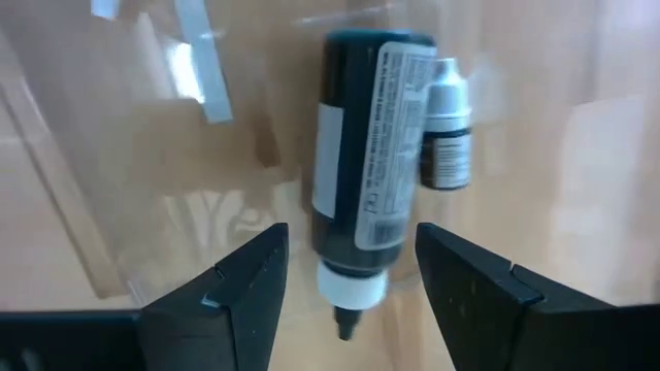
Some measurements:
Prompt: In the gripper frame, how far must I translate up or down so I'm aligned with the labelled bottle @ (376, 61)? (in cm) Round it.
Response: Up by 6 cm

Prompt: Is my end effector aligned on the white cap @ (352, 293) inside 3.3 cm? Return a boolean.
Response: True

